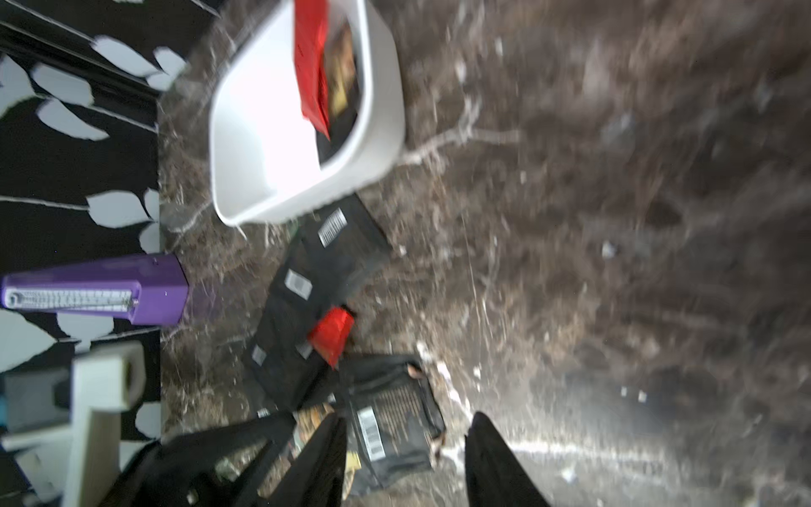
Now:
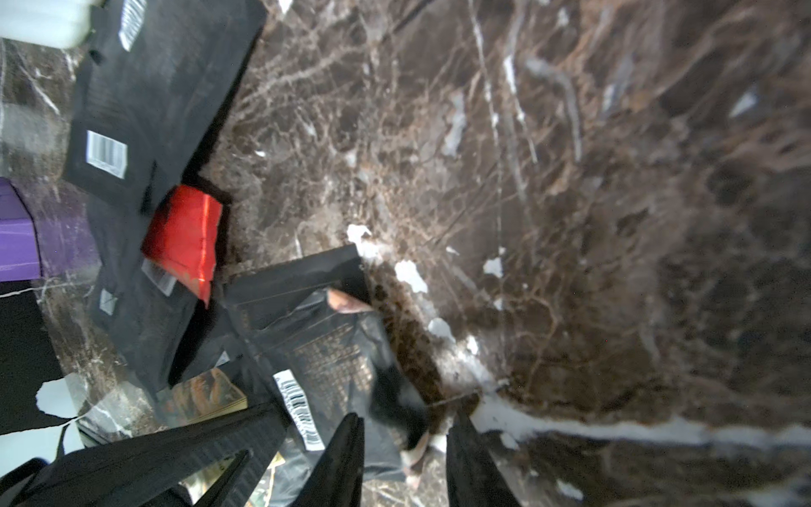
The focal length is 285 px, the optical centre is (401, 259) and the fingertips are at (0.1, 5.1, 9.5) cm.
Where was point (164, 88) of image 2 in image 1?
[340, 267]
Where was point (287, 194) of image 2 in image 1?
[389, 321]
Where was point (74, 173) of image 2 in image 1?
[276, 289]
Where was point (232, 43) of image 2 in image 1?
[377, 259]
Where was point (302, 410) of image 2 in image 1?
[373, 435]
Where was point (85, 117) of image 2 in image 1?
[289, 265]
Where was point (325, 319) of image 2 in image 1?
[400, 380]
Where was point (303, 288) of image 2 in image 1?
[394, 368]
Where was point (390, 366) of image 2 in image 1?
[430, 405]
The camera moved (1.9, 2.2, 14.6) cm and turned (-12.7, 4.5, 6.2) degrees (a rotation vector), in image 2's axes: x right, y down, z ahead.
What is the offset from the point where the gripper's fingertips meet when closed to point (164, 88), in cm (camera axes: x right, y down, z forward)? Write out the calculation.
In image 1: (340, 267)
Lens distortion: small
Without the rotation = (340, 267) rotated by (12.7, -4.5, -6.2) degrees = (313, 211)
Parallax in x = 313 - 164 = 149 px
Pixels from centre = 313 - 401 = -88 px
Depth = (focal length × move right - pixels from centre × move ahead) / parallax = (285 × 1.9 - (-88) × 14.6) / 149 = (541.5 - (-1284.8)) / 149 = 1826.3 / 149 = 12.3 cm
Right of the camera ≈ -10.3 cm
Down from the camera ≈ -7.0 cm
From the fingertips = (right, down, depth) - fingertips = (-10.3, -7.0, 12.3) - (0.1, 5.1, 9.5) = (-10.4, -12.1, 2.8) cm
Between the fingers? no
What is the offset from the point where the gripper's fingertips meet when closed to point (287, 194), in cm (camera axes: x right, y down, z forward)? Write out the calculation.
In image 1: (389, 321)
Lens distortion: small
Without the rotation = (389, 321) rotated by (12.7, -4.5, -6.2) degrees = (370, 259)
Parallax in x = 370 - 287 = 83 px
Pixels from centre = 370 - 401 = -31 px
Depth = (focal length × move right - pixels from centre × move ahead) / parallax = (285 × 1.9 - (-31) × 14.6) / 83 = (541.5 - (-452.6)) / 83 = 994.1 / 83 = 12.0 cm
Right of the camera = (x - centre x) × depth / focal length = (287 - 401) × 12.0 / 285 = -4.8 cm
Down from the camera = (y - centre y) × depth / focal length = (194 - 259) × 12.0 / 285 = -2.7 cm
From the fingertips = (right, down, depth) - fingertips = (-4.8, -2.7, 12.0) - (0.1, 5.1, 9.5) = (-4.9, -7.8, 2.5) cm
Between the fingers? no
